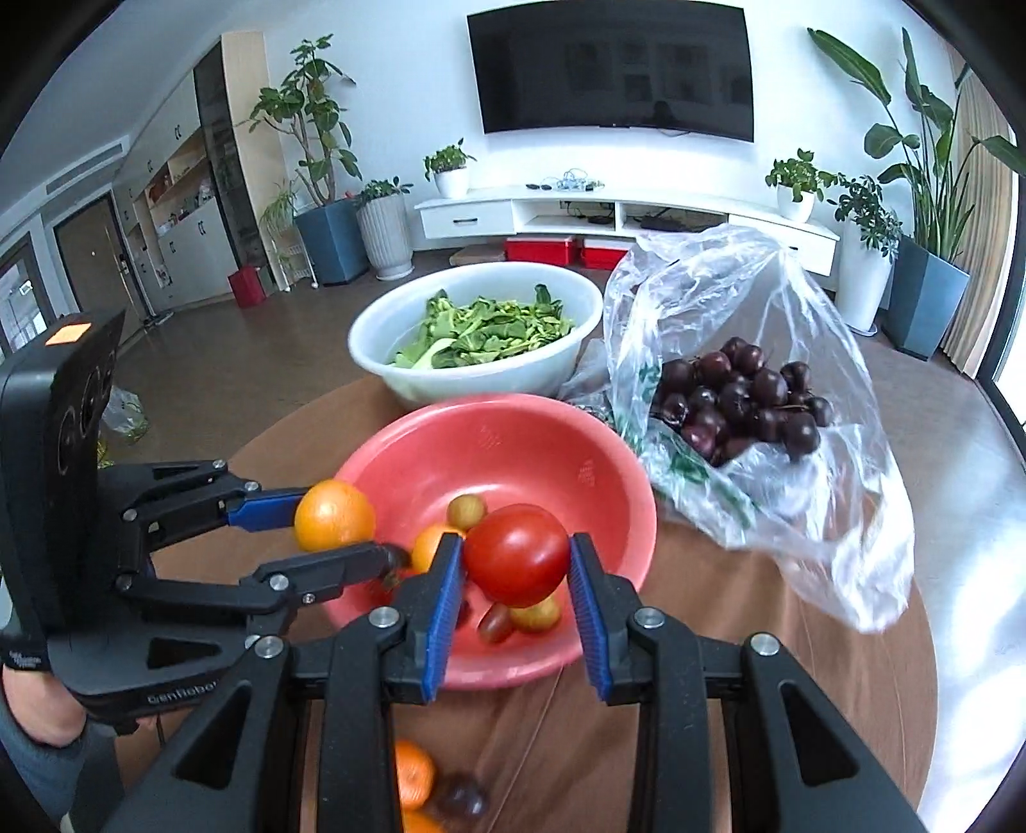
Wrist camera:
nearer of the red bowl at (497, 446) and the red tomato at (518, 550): the red tomato
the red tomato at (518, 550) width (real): 3 centimeters
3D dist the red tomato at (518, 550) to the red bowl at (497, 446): 18 centimeters
